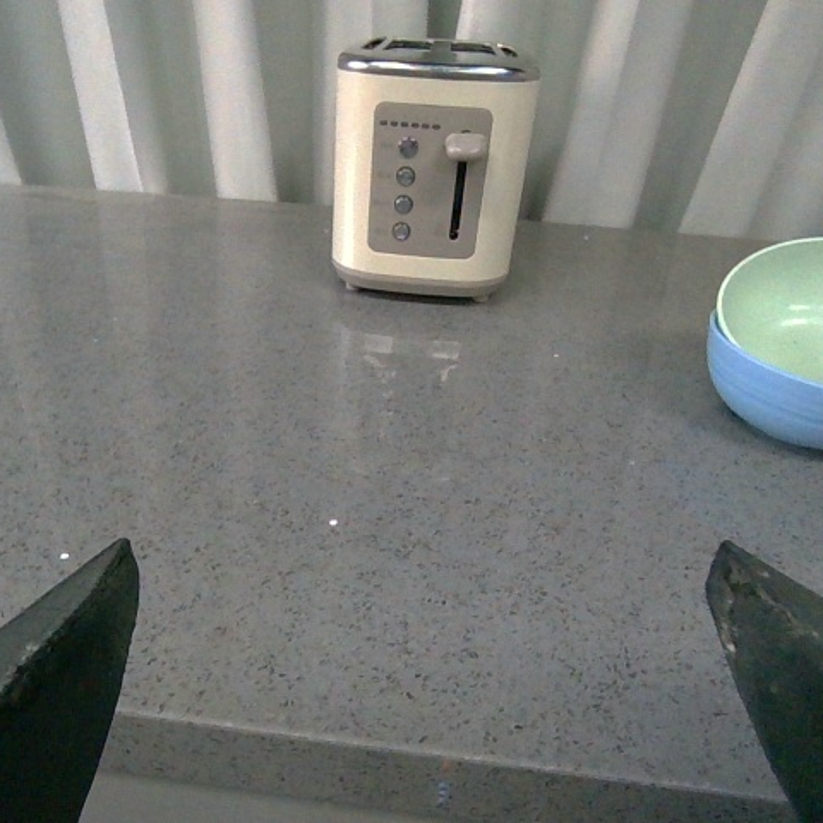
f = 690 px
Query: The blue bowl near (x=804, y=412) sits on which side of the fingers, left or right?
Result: right
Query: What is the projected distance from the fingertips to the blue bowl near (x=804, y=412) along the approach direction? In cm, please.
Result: 24.1 cm
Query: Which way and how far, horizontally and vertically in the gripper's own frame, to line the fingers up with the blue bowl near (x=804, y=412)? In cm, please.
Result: right by 23.5 cm, down by 10.9 cm
